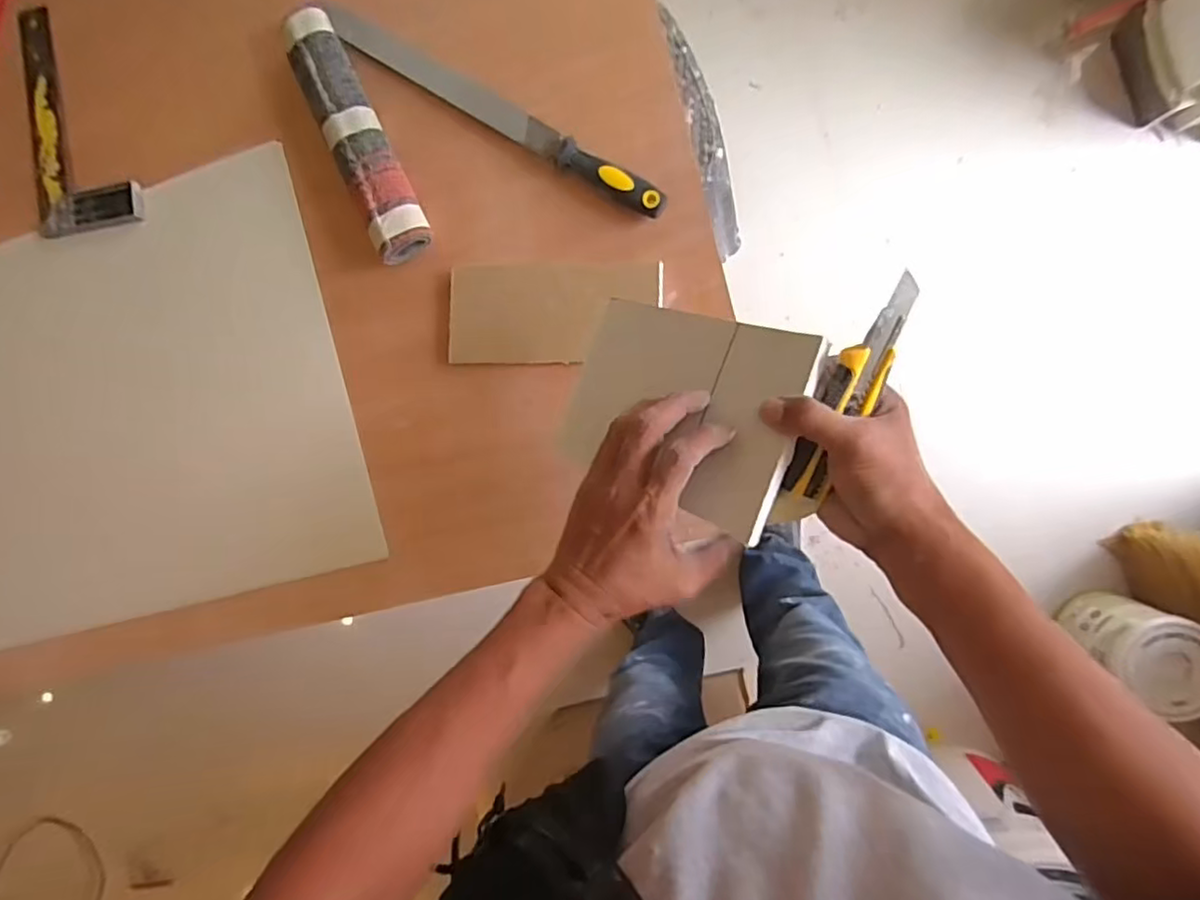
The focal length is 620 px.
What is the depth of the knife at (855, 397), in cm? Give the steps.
Edges: (908, 270), (781, 525)
Physical span across the view ≈ 18.2 cm
Apparent span = √((908 - 781)² + (525 - 270)²) = 285 px
Distance from the camera = focal length × physical span / apparent span = 620 × 18.2 / 285 = 39.6 cm
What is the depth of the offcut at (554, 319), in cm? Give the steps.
Edges: (448, 306), (663, 303)
Physical span across the view ≈ 21.1 cm
Apparent span = √((663 - 448)² + (306 - 303)²) = 215 px
Distance from the camera = focal length × physical span / apparent span = 620 × 21.1 / 215 = 60.8 cm
